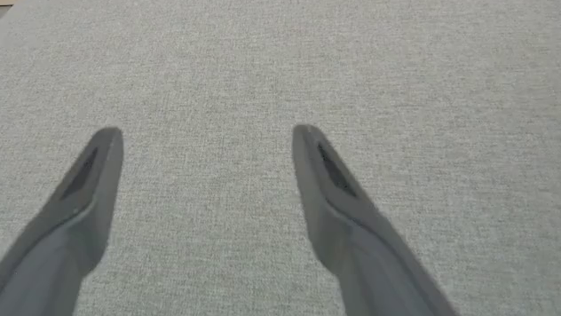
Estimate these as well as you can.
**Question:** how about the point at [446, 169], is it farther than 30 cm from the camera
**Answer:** no

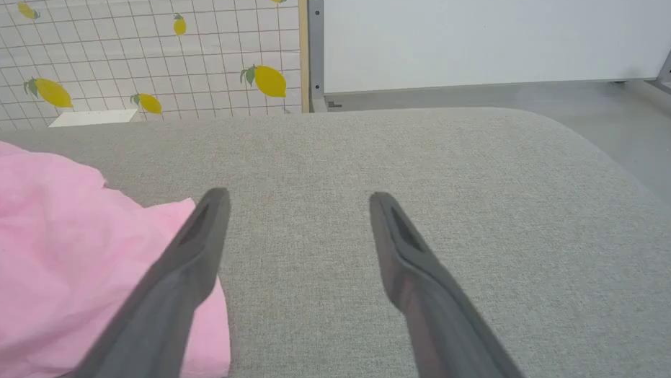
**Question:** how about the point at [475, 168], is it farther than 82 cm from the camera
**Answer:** no

